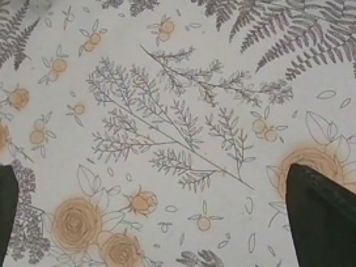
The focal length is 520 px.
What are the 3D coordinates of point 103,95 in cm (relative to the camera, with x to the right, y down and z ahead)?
(-5.8, -3.0, 39.7)

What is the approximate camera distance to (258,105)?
36.1 centimetres

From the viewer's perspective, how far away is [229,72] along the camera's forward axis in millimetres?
371

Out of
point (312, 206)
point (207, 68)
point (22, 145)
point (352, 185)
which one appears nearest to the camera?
point (312, 206)

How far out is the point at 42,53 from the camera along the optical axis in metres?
0.420

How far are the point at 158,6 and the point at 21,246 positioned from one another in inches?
8.43

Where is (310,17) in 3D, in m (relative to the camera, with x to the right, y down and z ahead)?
(0.093, -0.082, 0.362)

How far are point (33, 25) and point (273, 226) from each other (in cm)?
25.5

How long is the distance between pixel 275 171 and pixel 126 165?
108mm

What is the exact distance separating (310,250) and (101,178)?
27.2cm

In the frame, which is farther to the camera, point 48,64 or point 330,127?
point 48,64

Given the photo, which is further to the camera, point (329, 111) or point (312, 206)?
point (329, 111)

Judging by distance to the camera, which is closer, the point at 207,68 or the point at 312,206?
the point at 312,206

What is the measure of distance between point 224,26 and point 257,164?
4.12 inches

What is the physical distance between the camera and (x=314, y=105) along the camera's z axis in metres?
0.351

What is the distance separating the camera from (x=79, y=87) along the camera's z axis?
0.404 meters

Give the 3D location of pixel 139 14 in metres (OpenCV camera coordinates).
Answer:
(-0.031, -0.093, 0.401)

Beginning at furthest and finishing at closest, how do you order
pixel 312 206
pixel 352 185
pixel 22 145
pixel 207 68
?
1. pixel 22 145
2. pixel 207 68
3. pixel 352 185
4. pixel 312 206

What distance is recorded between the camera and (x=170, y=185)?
369mm

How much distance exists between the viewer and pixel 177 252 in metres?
0.359

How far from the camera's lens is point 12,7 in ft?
1.438

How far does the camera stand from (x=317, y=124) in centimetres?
34.8

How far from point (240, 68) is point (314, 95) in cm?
5.5
